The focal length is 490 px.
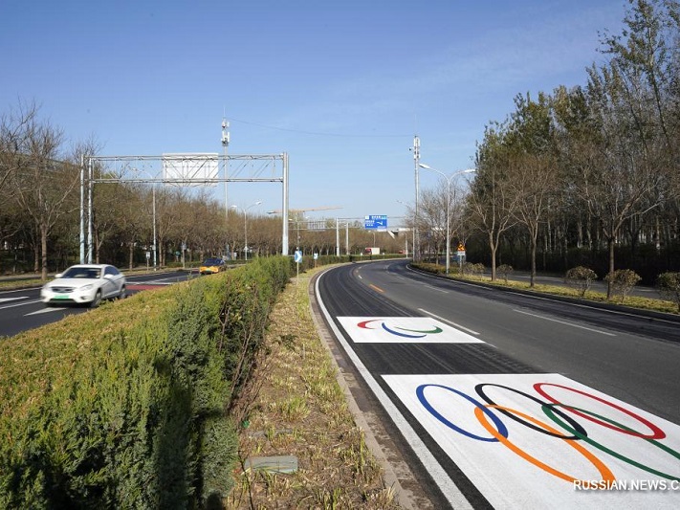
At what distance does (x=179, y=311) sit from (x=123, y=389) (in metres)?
1.73

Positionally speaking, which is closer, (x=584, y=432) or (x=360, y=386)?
(x=584, y=432)

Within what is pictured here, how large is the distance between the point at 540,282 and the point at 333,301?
1936 centimetres

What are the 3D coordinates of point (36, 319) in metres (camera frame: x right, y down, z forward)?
(-8.60, 1.82, 13.60)

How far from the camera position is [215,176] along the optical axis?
104ft

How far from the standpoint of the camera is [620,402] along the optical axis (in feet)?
20.9

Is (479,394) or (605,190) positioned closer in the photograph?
(479,394)

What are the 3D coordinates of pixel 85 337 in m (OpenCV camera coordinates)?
(-4.26, 1.38, 8.05)

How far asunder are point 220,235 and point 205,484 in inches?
2613

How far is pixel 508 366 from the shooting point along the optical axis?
840cm

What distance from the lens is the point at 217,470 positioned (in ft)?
11.3

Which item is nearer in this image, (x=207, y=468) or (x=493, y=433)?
(x=207, y=468)

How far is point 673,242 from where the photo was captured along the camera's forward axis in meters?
33.1

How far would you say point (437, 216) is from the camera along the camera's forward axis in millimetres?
50305

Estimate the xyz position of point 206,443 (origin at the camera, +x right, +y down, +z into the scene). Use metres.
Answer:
(-0.95, 1.34, 3.44)

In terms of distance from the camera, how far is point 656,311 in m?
16.5

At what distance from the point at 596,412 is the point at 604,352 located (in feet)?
14.1

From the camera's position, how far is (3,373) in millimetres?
5507

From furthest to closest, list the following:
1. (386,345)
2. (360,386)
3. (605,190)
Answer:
(605,190), (386,345), (360,386)

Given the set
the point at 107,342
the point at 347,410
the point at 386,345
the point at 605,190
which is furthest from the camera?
the point at 605,190

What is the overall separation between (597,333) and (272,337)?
7.96m

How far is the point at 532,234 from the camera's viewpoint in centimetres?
2864

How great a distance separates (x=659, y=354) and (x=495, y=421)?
19.0ft
